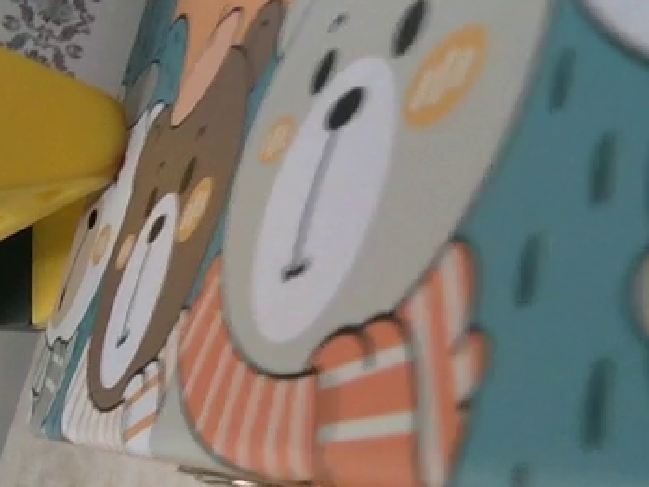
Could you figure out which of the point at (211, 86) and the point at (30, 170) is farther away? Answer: the point at (30, 170)
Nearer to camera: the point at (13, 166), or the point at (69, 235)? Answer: the point at (13, 166)
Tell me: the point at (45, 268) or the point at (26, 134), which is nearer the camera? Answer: the point at (26, 134)
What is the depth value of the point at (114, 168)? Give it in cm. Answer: 13.5 cm
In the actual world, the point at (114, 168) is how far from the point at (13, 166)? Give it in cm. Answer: 1.6 cm
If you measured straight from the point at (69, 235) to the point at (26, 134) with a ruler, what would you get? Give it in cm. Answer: 6.4 cm
